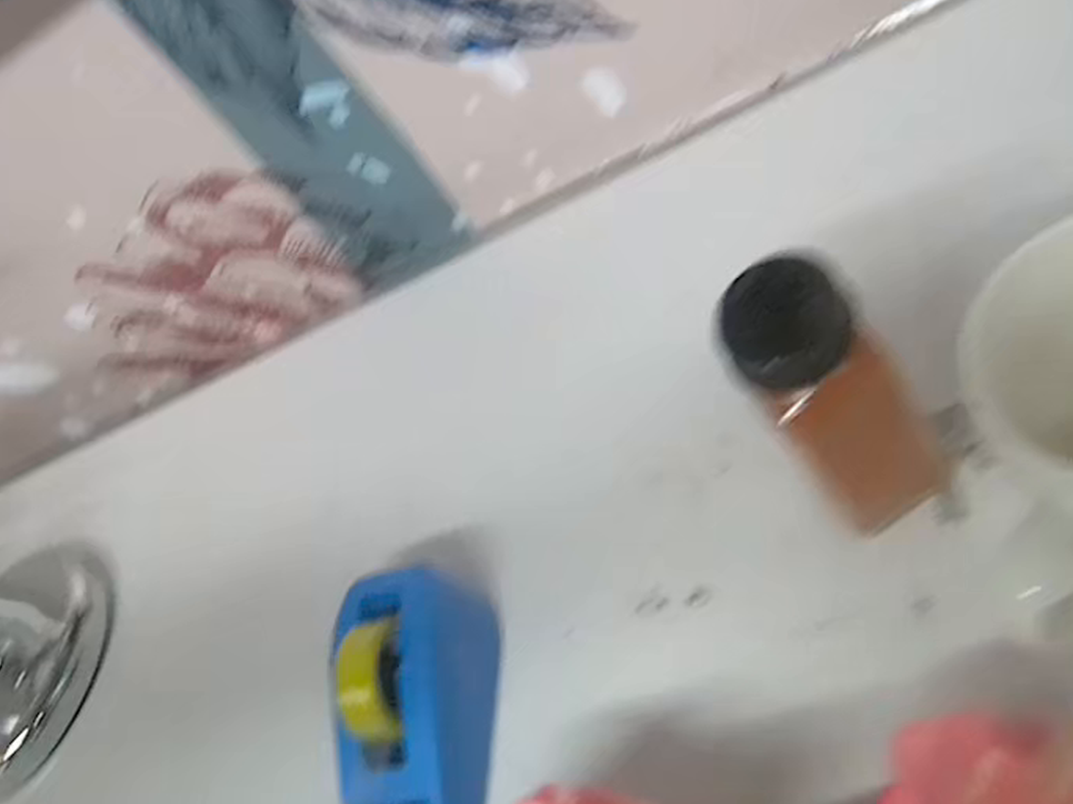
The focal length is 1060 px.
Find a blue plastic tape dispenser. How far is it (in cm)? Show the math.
Location: (415, 624)
Opposite edges: (334, 730), (491, 738)
Size in pixels = sqrt((491 - 334)^2 + (738 - 730)^2) = 157 px
Real size ≈ 6.4 cm
Distance = focal length * real size / size in pixels = 1060 * 6.4 / 157 = 43.2 cm
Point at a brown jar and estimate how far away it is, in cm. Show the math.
Location: (823, 374)
Opposite edges: (778, 428), (886, 350)
Size in pixels = sqrt((886 - 778)^2 + (428 - 350)^2) = 133 px
Real size ≈ 4.0 cm
Distance = focal length * real size / size in pixels = 1060 * 4.0 / 133 = 31.9 cm
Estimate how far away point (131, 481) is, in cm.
71.1
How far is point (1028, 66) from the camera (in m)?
0.462
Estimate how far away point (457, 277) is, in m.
0.621
